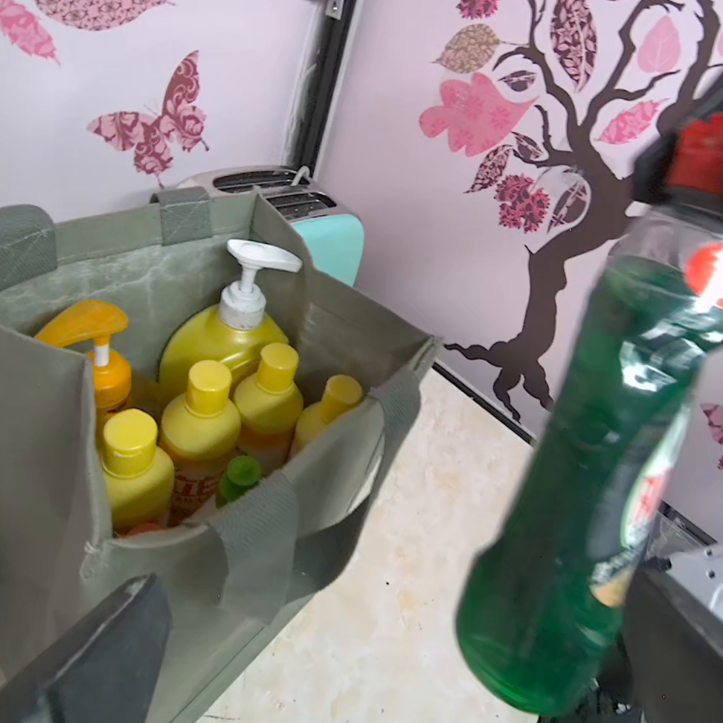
To set a block down between the big yellow white-pump bottle at column 229, row 337 and the green Fairy bottle at column 579, row 514 in the image, which side of the big yellow white-pump bottle at column 229, row 337 should it go on, right or left?
right
If a torch held at the camera lights two identical objects, which ends up lit more strongly, the green Fairy bottle at column 579, row 514 or the big yellow white-pump bottle at column 229, row 337?
the green Fairy bottle
From the camera's view, which side of the big yellow white-pump bottle at column 229, row 337 faces away from the green Fairy bottle at column 579, row 514, right or left, so a sideways reach there won't hit the green Fairy bottle at column 579, row 514?
left
Scanning the photo from top to bottom, do you reach the green Fairy bottle at column 579, row 514 before the big yellow white-pump bottle at column 229, row 337?
no
If a scanner read this picture from top to bottom, which of the big yellow white-pump bottle at column 229, row 337 or the green Fairy bottle at column 579, row 514 would get scanned last?
the green Fairy bottle
